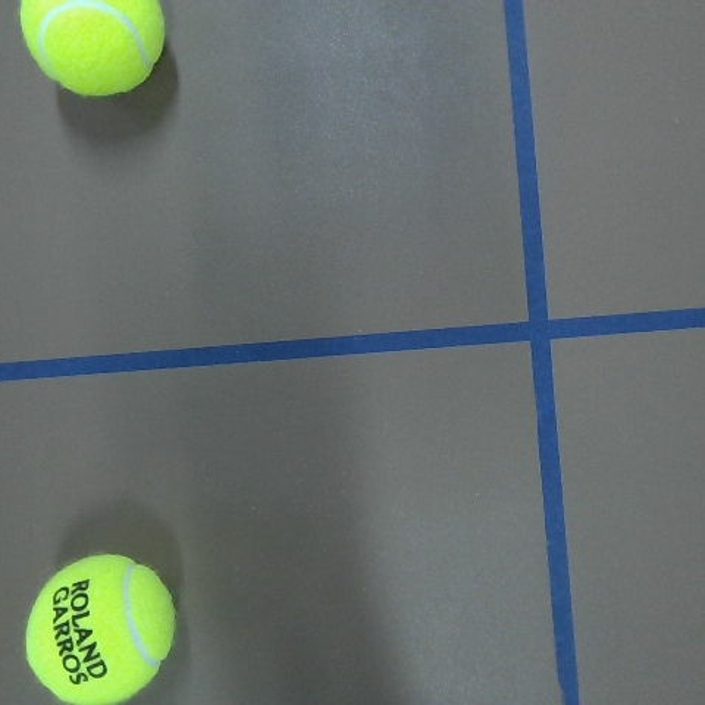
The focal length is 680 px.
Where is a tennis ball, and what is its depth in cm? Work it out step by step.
Position in the image: (100, 626)
Edges: (25, 629), (175, 629)
Apparent size = 175 - 25 = 150 px
Actual size: about 6.8 cm
Depth = focal length * actual size / apparent size = 680 * 6.8 / 150 = 30.8 cm
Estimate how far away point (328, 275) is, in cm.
36.5
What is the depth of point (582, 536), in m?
0.351
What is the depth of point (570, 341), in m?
0.354
